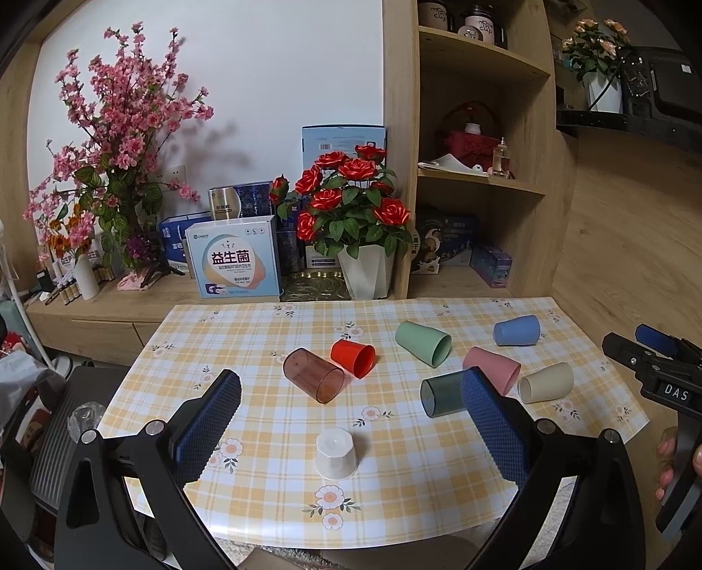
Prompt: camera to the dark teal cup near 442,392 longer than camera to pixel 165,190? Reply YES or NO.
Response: NO.

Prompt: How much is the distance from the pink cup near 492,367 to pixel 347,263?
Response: I get 45 centimeters.

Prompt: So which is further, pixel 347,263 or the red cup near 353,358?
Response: Farther: pixel 347,263

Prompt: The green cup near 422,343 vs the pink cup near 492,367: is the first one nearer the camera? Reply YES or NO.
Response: NO.

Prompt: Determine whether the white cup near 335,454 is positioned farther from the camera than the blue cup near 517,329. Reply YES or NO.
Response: NO.

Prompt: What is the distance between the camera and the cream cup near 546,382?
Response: The cream cup near 546,382 sits about 39 centimeters away.

